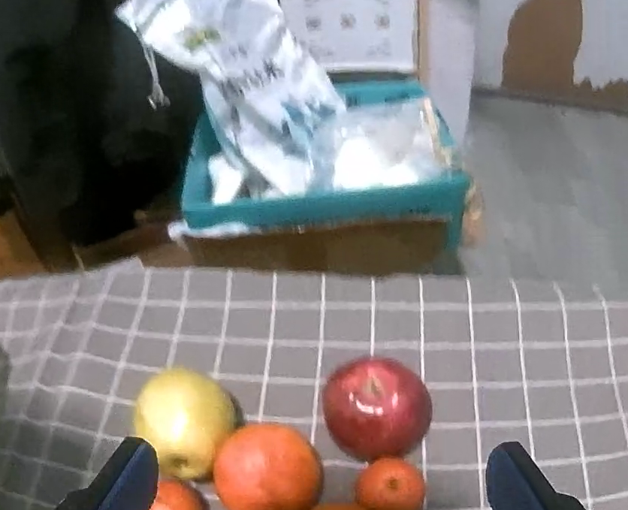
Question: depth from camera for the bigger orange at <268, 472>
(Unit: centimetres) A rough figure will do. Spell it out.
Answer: twenty-four centimetres

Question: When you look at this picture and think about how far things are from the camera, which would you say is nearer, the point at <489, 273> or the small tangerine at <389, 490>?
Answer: the small tangerine at <389, 490>

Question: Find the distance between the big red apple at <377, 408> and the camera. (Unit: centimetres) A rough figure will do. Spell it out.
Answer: twenty-seven centimetres

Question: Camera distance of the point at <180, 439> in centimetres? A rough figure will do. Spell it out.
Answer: twenty-six centimetres

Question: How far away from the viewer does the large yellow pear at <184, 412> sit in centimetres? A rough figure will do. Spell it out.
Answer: twenty-six centimetres

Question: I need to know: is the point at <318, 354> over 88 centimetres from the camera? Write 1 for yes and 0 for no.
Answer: 0

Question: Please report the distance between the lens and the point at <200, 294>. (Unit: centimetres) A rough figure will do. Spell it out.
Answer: thirty-nine centimetres

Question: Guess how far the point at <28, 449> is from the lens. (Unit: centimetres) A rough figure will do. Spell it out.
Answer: twenty-nine centimetres

